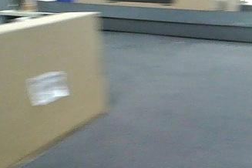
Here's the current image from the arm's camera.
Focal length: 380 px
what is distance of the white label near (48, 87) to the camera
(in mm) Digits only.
521
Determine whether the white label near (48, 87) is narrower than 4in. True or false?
true
